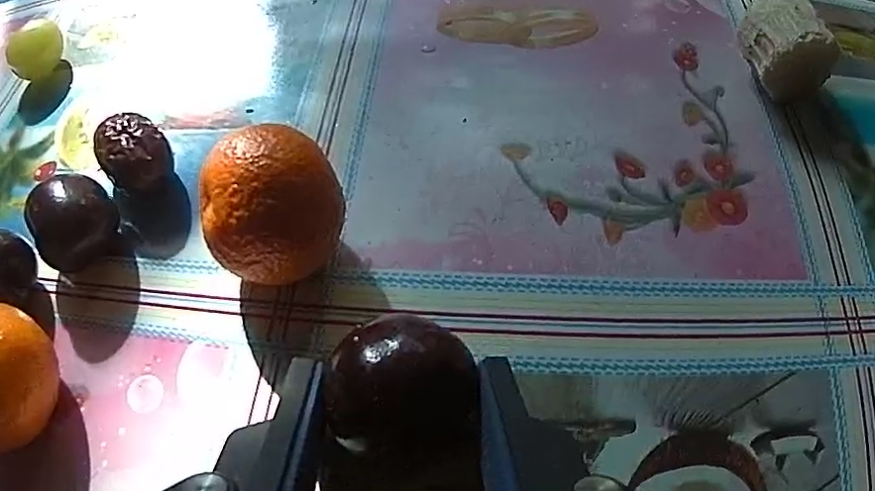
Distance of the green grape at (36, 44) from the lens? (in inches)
About 7.9in.
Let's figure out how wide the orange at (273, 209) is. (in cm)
About 3.2cm.
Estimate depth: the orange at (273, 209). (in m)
About 0.124m.
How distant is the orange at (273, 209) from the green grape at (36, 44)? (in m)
About 0.152m.
